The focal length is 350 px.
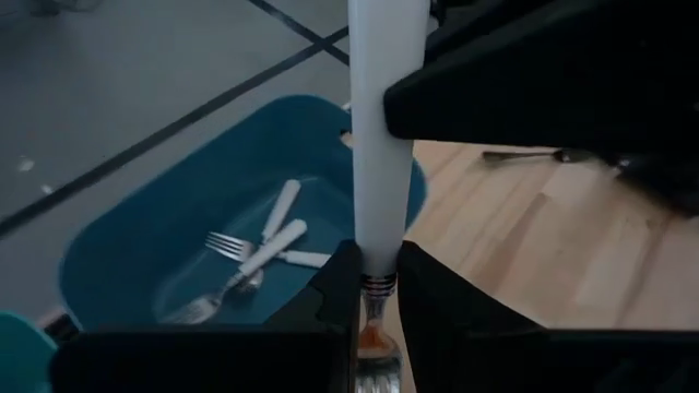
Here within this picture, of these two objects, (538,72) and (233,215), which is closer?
(538,72)

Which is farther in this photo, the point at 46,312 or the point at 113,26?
the point at 113,26

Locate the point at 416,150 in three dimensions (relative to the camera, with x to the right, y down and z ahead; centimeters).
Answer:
(8.9, -6.9, 48.8)

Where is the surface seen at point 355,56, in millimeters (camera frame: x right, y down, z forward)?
(1, -34, 84)

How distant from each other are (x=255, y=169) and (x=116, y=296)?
173 millimetres

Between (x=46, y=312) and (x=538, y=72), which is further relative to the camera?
(x=46, y=312)

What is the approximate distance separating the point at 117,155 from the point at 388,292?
1.72 meters

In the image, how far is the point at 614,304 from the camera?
38.7 cm

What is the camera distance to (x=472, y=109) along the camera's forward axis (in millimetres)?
77

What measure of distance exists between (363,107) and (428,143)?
1.397 ft

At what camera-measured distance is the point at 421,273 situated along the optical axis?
0.268 ft

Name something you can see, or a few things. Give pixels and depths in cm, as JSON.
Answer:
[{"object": "white-handled fork", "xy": [382, 130], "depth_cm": 9.0}, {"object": "blue bin", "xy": [131, 236], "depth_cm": 30.3}, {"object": "handle", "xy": [376, 286], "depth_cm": 11.0}]

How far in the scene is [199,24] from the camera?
2.04 m

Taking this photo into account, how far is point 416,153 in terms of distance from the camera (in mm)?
486

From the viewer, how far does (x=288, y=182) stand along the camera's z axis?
1.416 feet

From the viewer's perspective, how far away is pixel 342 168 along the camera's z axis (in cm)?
41.9

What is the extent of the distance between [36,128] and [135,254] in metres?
1.74

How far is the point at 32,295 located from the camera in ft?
3.76
